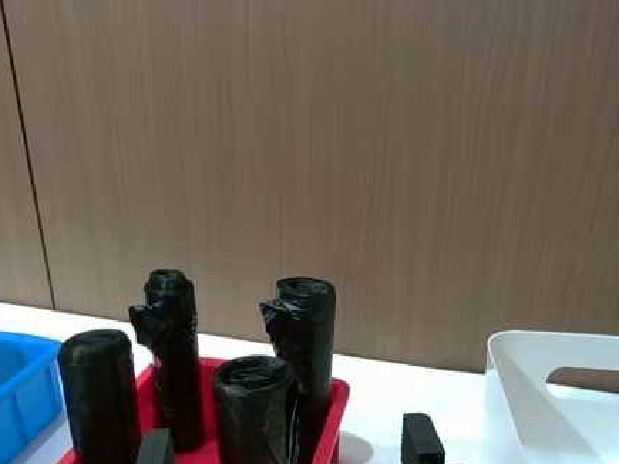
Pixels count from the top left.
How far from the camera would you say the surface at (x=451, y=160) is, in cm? 54.5cm
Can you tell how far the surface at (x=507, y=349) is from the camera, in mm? 452mm
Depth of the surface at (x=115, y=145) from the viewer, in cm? 63.8cm
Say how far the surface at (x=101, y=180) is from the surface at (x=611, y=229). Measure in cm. 54.1cm
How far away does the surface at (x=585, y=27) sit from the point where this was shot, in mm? 485mm
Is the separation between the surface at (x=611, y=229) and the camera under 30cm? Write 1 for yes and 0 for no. 0
